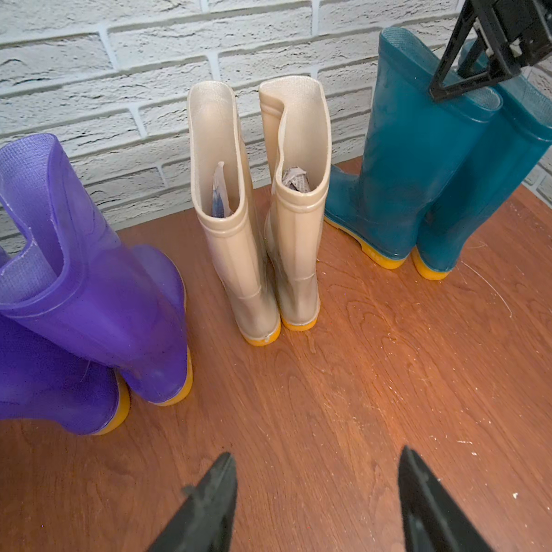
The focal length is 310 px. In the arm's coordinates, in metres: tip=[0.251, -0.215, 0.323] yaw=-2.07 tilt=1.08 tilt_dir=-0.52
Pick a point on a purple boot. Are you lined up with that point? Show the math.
Purple boot: pixel (98, 296)
Spot straight below the gripper: (308, 500)
Error right in the picture ≈ -0.144 m
Error up in the picture ≈ 0.099 m
Picture right, in the arm's axes = (cos(yaw), sin(yaw)) = (cos(-2.07), sin(-2.07)) = (-0.479, -0.878)
Picture up, in the arm's axes = (-sin(yaw), cos(yaw)) = (0.878, -0.479)
Move = error right × picture right + error up × picture up = -0.144 × (-0.479, -0.878) + 0.099 × (0.878, -0.479) = (0.156, 0.079) m
Target = tip + move = (0.251, -0.215) + (0.156, 0.079) = (0.407, -0.136) m
Distance to move = √(0.156² + 0.079²) = 0.175 m
Lined up (within 0.02 m)? 0.175 ≥ 0.02, so no
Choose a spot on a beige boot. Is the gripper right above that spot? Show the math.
Beige boot: pixel (214, 125)
Spot straight below the gripper: (308, 500)
Error right in the picture ≈ -0.099 m
Error up in the picture ≈ 0.278 m
Picture right, in the arm's axes = (cos(yaw), sin(yaw)) = (cos(-2.07), sin(-2.07)) = (-0.479, -0.878)
Picture up, in the arm's axes = (-sin(yaw), cos(yaw)) = (0.878, -0.479)
Move = error right × picture right + error up × picture up = -0.099 × (-0.479, -0.878) + 0.278 × (0.878, -0.479) = (0.292, -0.046) m
Target = tip + move = (0.251, -0.215) + (0.292, -0.046) = (0.543, -0.261) m
Distance to move = √(0.292² + (-0.046)²) = 0.296 m
Lined up (within 0.02 m)? 0.296 ≥ 0.02, so no
